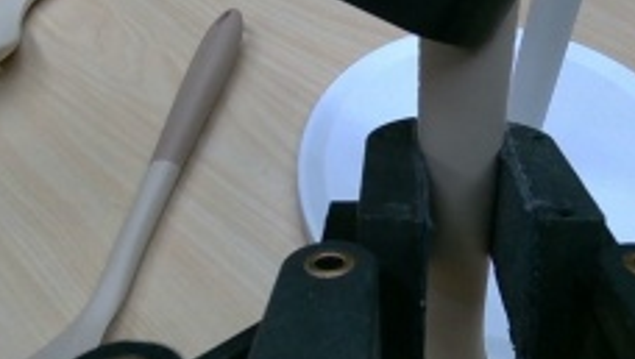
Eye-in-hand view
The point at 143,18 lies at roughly 38.7 cm from the camera.
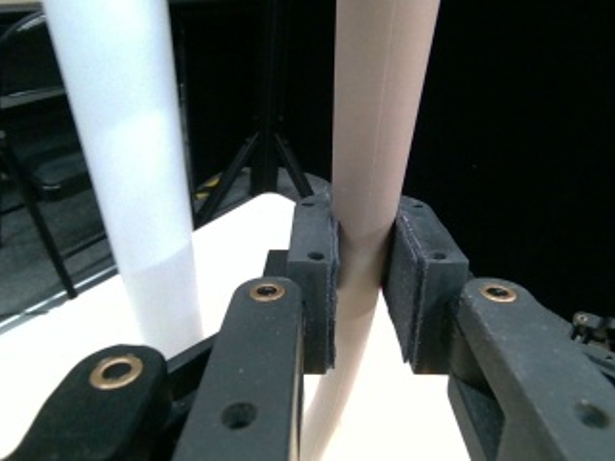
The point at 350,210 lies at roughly 9.2 cm from the camera.
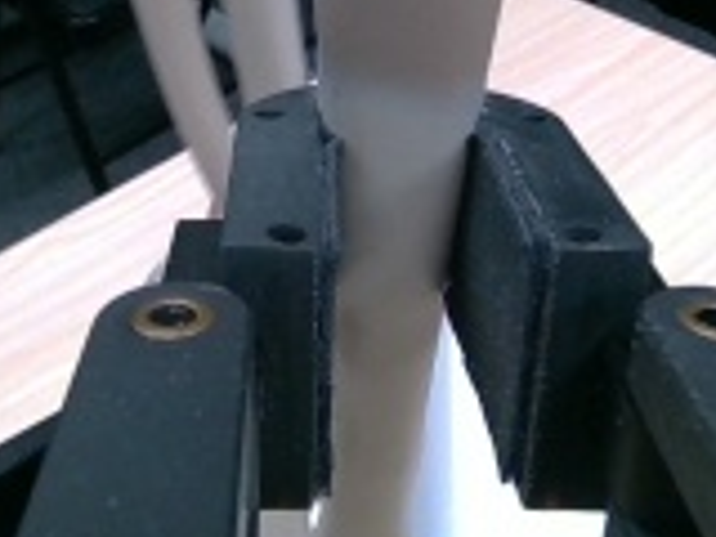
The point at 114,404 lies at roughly 6.6 cm from the camera.
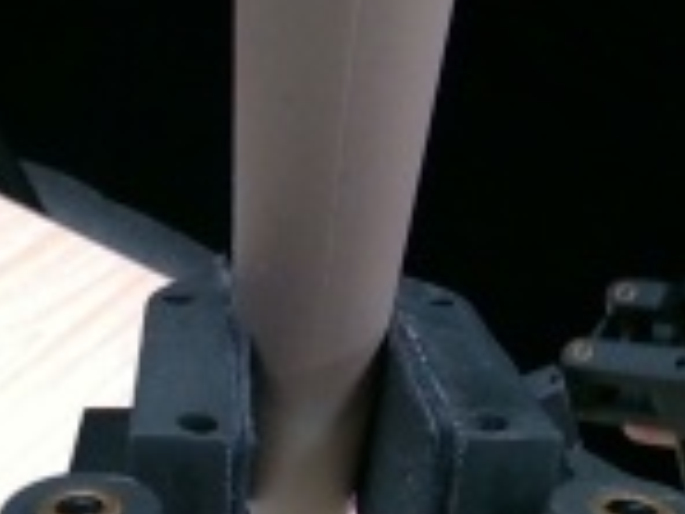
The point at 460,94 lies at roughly 126.4 cm from the camera.
